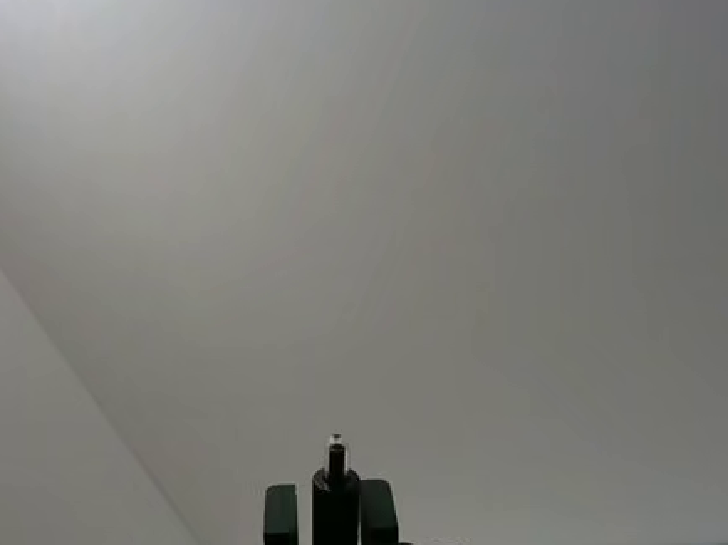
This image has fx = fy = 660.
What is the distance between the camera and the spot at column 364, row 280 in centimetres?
60.8cm
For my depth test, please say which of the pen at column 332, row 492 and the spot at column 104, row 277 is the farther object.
the spot at column 104, row 277
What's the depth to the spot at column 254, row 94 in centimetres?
57.2cm
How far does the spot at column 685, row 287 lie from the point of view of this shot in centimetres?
48.1cm
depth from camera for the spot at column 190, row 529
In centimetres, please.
95.6cm
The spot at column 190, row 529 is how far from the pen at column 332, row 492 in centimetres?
89.9cm
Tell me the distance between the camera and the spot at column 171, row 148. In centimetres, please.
64.0cm
